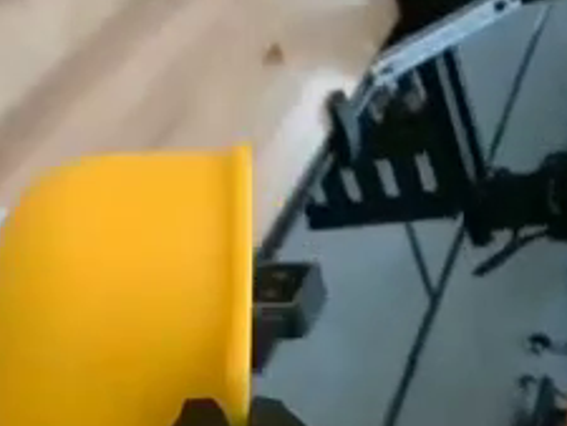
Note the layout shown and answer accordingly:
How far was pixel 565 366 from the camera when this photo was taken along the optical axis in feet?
13.012

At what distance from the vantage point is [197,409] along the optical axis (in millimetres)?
98

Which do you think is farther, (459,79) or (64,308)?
(459,79)

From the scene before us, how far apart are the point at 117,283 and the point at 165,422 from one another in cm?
2.1

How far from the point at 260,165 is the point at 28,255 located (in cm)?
45.9

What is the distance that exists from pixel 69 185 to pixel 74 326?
26 mm

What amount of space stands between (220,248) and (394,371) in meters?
2.790

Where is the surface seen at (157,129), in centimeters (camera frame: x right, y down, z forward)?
(-7.4, -4.8, 47.6)

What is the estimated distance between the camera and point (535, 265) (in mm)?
4512

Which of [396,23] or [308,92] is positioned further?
[396,23]

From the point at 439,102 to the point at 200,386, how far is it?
0.796m

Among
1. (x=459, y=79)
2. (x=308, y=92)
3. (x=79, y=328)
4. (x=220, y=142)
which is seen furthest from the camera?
(x=459, y=79)

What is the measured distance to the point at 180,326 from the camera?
0.360 ft

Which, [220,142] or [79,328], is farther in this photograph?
[220,142]

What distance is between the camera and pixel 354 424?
99.87 inches

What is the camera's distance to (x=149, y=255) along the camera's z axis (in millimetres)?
115

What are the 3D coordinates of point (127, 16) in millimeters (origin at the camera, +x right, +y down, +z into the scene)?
(-89, -109, 461)

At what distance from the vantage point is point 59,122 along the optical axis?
1.322 ft

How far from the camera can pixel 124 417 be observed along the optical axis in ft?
0.353

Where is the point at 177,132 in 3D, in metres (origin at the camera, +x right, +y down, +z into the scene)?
(-0.065, -0.047, 0.491)

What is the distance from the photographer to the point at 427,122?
88.7 cm

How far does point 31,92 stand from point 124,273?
30.0 cm

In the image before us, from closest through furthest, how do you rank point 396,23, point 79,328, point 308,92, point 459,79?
point 79,328 → point 308,92 → point 396,23 → point 459,79
